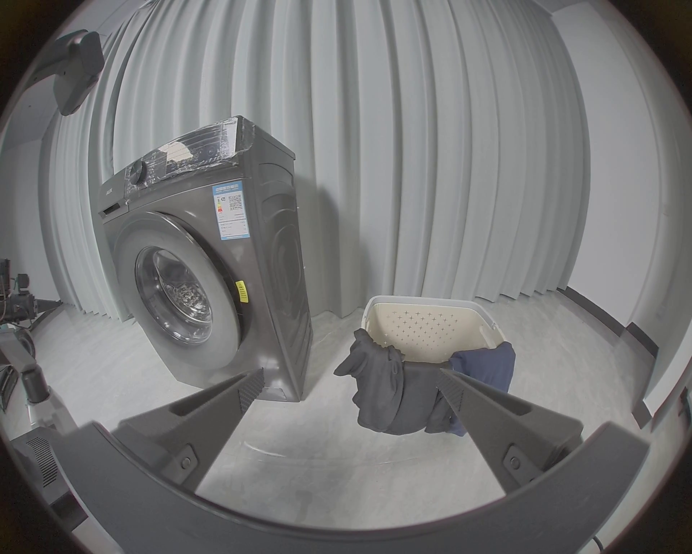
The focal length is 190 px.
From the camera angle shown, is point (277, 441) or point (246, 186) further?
point (277, 441)

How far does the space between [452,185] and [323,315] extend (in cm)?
99.6

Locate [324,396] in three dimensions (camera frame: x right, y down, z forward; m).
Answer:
(-0.083, 0.443, 0.624)

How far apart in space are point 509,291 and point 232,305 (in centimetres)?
160.4

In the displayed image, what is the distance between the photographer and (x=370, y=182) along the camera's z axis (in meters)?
0.82

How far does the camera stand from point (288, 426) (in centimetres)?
51.2

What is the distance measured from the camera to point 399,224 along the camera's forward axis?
92.8 cm

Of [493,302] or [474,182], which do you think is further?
[493,302]

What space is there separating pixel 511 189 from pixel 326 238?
3.635ft

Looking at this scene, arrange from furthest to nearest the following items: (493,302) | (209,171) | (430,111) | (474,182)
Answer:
(493,302), (474,182), (430,111), (209,171)

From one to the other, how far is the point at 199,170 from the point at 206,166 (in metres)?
0.02

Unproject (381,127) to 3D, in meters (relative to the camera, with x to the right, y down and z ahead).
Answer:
(0.154, -0.652, 0.682)

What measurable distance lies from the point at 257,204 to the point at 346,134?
60.9cm

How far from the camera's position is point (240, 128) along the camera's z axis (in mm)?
254

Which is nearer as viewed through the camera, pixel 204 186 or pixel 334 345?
pixel 204 186

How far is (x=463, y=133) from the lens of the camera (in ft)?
2.20

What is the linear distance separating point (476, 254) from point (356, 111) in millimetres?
972

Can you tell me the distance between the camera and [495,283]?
3.435 ft

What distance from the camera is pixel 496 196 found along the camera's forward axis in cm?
87.7

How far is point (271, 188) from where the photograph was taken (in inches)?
16.65

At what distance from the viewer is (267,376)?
1.669 feet

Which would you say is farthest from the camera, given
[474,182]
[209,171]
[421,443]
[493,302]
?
[493,302]

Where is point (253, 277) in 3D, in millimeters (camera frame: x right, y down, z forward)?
(-196, 0, 373)
